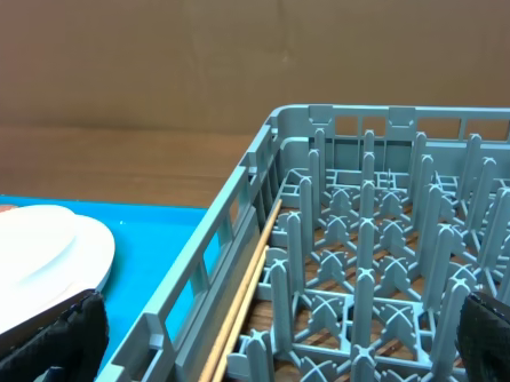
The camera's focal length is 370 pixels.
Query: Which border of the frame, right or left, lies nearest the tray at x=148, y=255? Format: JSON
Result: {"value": "left"}
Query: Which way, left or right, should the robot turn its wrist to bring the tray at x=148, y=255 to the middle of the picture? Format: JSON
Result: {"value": "left"}
